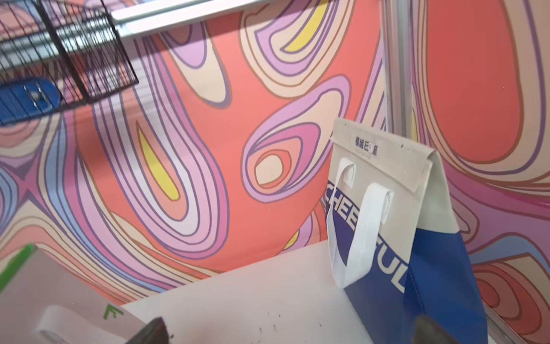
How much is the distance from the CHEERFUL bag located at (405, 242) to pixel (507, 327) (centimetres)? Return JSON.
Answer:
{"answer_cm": 29.4}
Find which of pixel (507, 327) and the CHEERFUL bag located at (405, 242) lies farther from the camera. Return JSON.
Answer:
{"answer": "pixel (507, 327)"}
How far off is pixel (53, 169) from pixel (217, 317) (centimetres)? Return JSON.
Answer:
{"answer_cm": 38.5}
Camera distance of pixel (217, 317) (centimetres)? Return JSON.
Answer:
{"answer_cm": 45.3}
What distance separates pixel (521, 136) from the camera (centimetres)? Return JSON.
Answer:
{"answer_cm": 25.1}
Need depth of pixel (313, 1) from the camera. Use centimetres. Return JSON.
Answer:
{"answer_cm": 42.4}
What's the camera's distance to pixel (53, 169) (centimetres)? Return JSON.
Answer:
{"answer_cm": 48.4}
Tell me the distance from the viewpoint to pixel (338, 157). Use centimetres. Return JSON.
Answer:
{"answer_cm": 35.2}
